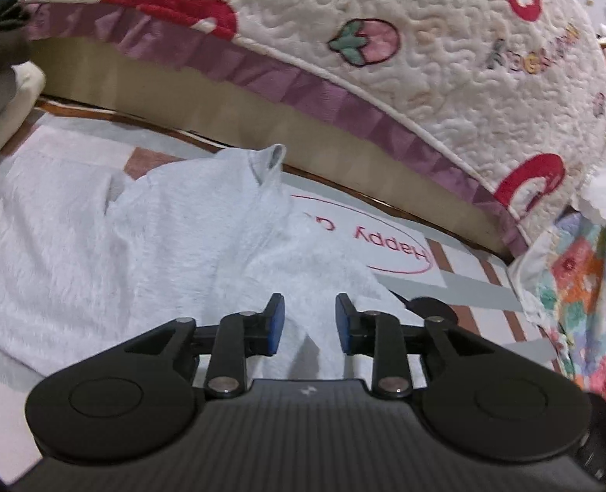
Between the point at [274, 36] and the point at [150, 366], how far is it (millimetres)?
301 mm
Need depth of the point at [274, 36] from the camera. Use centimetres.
23.8 cm
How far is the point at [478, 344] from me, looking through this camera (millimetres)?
74 mm
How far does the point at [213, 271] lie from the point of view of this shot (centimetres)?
20.7 cm
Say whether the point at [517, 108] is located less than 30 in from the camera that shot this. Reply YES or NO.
YES
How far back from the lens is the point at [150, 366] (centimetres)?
6.3 cm
